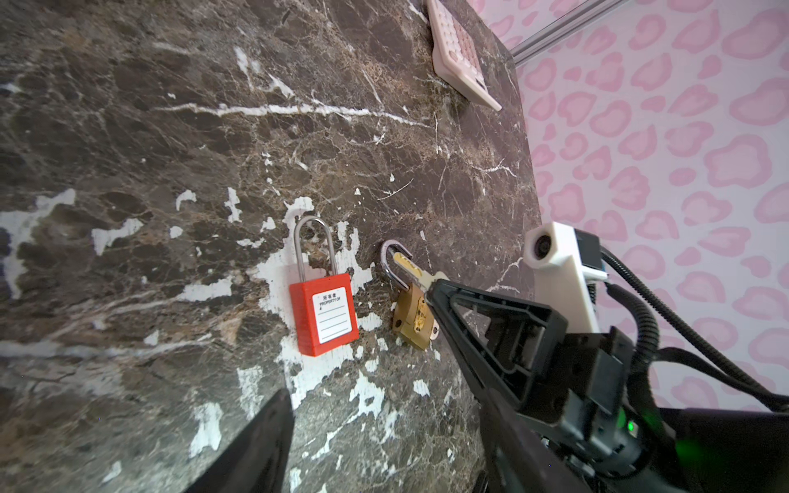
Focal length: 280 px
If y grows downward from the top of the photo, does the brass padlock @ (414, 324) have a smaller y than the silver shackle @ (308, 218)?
No
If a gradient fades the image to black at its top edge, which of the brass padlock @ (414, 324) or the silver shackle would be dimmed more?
The silver shackle
